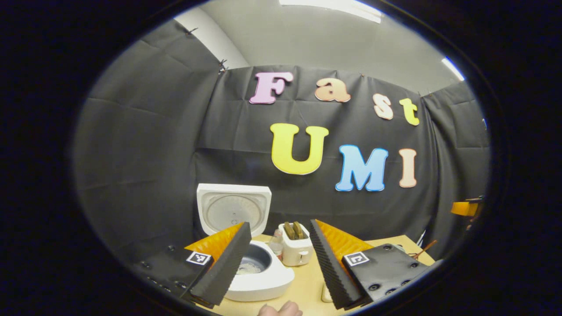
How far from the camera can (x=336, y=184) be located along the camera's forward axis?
2.584 ft

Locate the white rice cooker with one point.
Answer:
[263,278]

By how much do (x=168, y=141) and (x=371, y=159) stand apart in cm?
124.7

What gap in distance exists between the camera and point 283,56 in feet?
6.900

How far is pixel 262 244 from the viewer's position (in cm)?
44.7

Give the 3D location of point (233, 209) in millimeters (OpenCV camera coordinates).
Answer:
(-169, 197, 444)

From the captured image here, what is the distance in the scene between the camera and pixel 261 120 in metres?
0.886

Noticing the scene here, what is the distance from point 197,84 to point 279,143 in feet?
2.748

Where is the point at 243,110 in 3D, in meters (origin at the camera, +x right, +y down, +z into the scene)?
(-0.269, -0.397, 0.913)

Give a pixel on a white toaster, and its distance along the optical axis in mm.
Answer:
(296, 250), 447 mm

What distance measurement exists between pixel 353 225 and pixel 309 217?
314 millimetres

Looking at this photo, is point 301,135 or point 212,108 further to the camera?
point 212,108

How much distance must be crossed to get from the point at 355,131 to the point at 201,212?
95.0 cm

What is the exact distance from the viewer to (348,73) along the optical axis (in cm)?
85.4

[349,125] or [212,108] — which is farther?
[212,108]

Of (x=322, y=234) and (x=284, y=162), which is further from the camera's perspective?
(x=284, y=162)

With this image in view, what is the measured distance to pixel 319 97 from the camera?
2.859ft

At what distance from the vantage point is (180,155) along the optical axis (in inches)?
28.37

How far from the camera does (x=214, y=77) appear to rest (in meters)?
0.962
